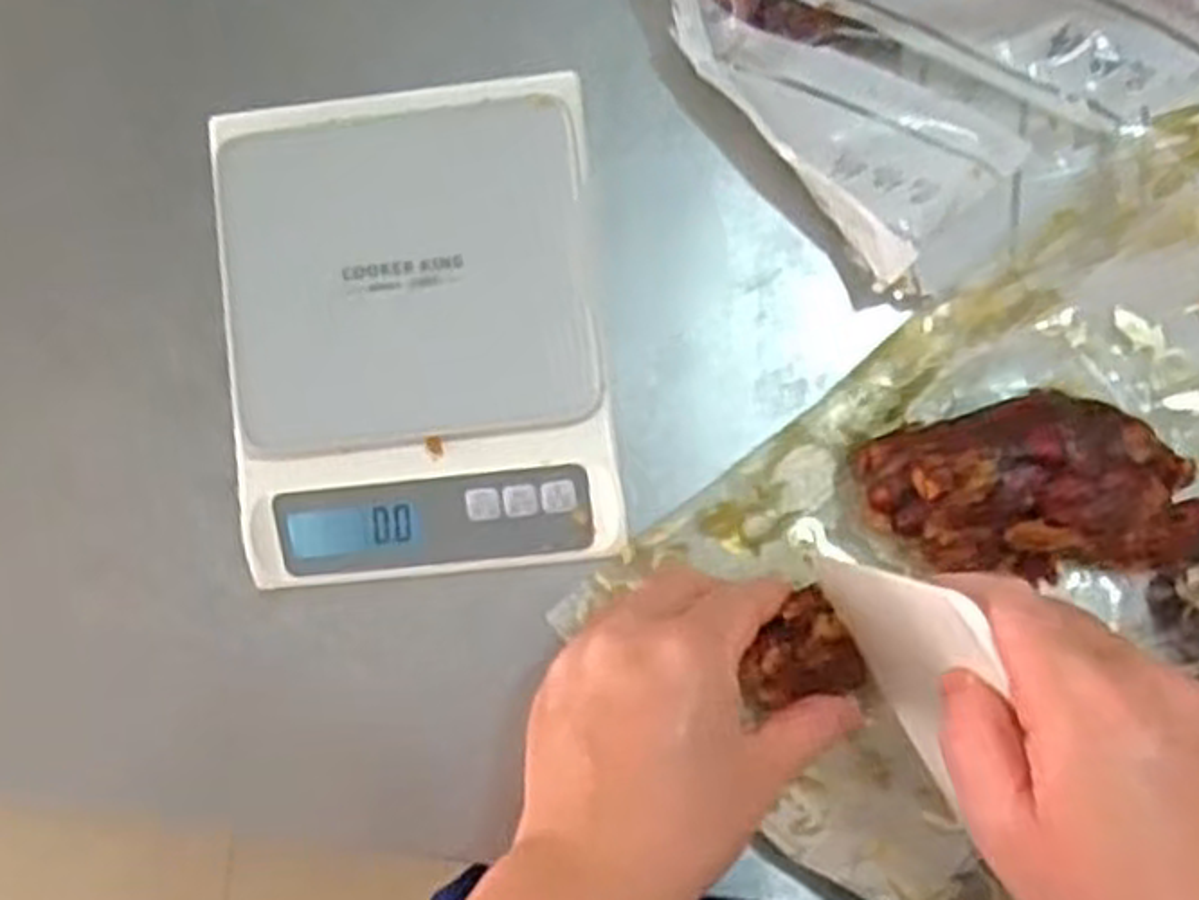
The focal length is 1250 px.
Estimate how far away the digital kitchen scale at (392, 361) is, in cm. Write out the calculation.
Opposite edges: (382, 94), (430, 577)
Real size ≈ 18.9 cm
Size in pixels = √((430 − 382)² + (577 − 94)²) = 485 px
Depth = focal length × real size / size in pixels = 1250 × 18.9 / 485 = 48.7 cm
